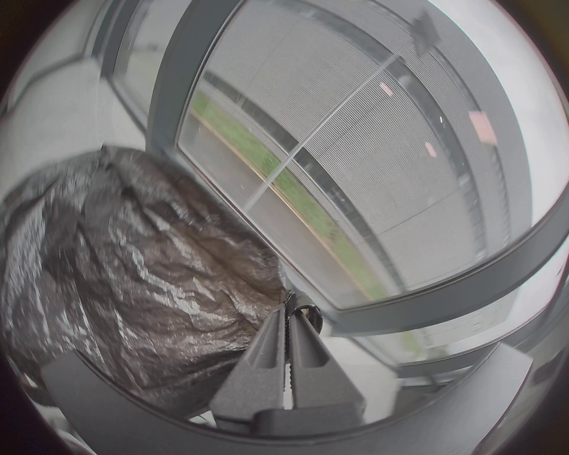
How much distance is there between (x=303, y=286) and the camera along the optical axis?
0.78 meters

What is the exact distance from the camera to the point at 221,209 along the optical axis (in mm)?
663
